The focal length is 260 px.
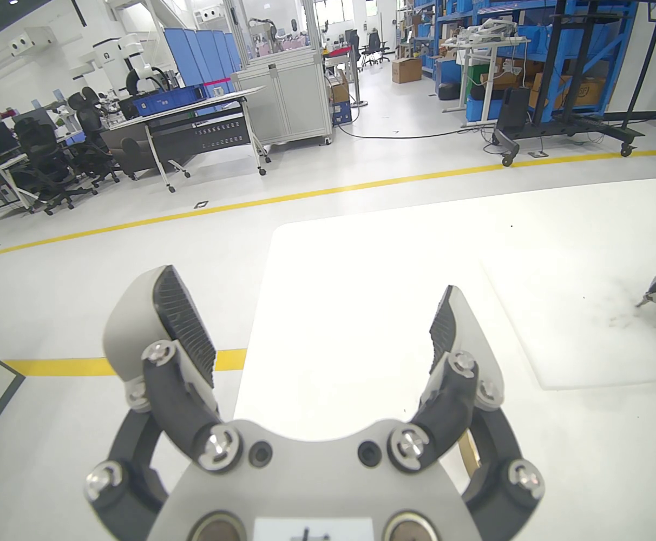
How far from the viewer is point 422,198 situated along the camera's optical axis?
184.3 cm

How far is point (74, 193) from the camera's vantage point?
3142 millimetres

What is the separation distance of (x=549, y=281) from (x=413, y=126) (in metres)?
3.20

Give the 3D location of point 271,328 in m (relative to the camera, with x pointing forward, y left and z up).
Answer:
(0.348, 0.077, -0.079)

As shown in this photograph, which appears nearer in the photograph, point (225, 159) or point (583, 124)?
point (583, 124)

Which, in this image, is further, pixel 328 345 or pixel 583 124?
pixel 583 124

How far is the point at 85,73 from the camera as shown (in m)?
3.02

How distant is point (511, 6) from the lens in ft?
7.93

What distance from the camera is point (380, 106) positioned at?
376.8 centimetres

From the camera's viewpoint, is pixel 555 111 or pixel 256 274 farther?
pixel 555 111

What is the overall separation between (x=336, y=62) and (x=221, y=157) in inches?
111.08

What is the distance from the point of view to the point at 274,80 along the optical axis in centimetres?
256.0

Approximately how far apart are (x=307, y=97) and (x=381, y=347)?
10.014 ft

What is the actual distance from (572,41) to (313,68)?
2255 mm

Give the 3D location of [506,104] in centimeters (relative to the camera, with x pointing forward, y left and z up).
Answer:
(197.5, -139.5, 130.1)

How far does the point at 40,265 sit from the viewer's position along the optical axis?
2049 millimetres

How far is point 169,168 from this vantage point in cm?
315.5
